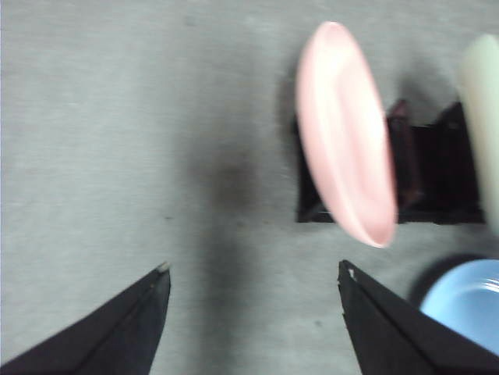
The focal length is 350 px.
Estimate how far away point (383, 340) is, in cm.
8.8
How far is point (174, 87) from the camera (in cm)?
41.4
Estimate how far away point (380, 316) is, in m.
0.09
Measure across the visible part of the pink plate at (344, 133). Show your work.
Real size ≈ 17.8 cm
Edges: (322, 24), (365, 243)
Size in the image = √((365 − 322)² + (243 − 24)²) = 223 px
